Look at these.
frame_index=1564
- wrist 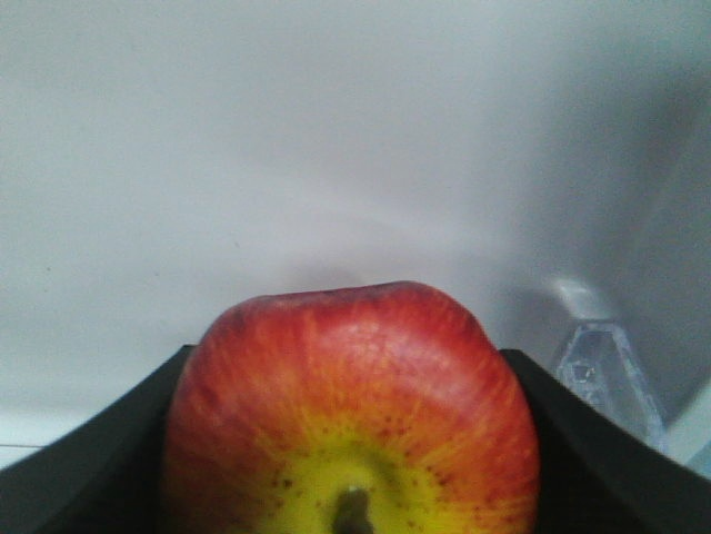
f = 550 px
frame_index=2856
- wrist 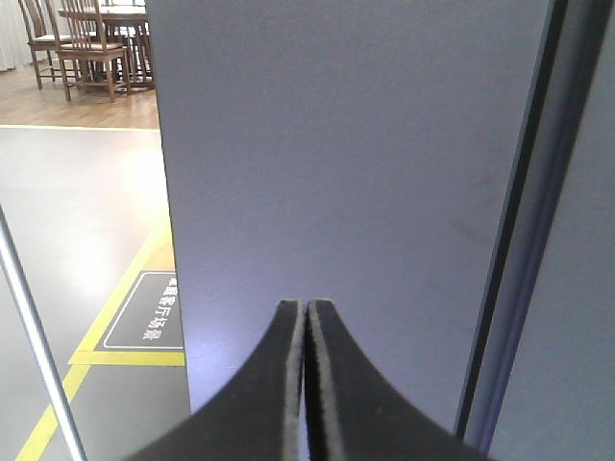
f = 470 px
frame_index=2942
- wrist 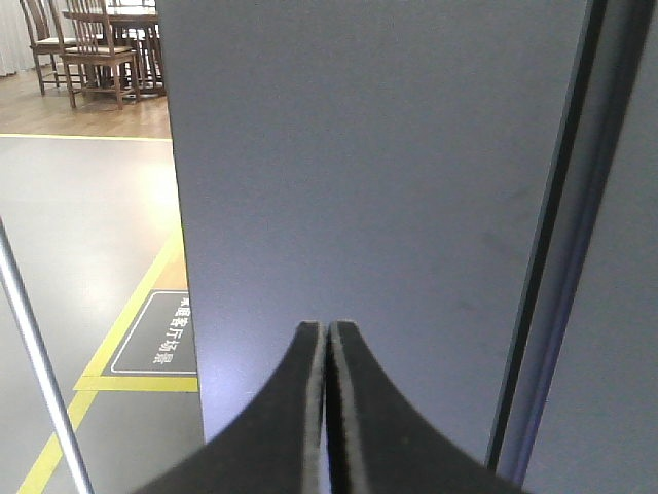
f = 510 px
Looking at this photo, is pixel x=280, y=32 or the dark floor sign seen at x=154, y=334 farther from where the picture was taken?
dark floor sign seen at x=154, y=334

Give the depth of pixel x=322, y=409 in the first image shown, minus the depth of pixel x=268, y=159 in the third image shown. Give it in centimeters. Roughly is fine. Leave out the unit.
-44

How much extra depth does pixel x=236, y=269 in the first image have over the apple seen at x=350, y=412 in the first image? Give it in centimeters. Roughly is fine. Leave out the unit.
6

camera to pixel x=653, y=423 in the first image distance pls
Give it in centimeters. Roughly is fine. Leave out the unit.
13

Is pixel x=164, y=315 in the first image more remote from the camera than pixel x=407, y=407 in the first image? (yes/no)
yes

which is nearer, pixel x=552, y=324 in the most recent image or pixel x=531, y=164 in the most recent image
pixel x=531, y=164 in the most recent image

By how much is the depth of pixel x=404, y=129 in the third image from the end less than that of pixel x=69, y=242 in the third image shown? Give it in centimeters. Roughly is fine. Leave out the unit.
208

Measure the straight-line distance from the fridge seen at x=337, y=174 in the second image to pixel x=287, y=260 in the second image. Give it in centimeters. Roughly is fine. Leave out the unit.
13

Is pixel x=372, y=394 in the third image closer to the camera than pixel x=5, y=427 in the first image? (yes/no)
yes

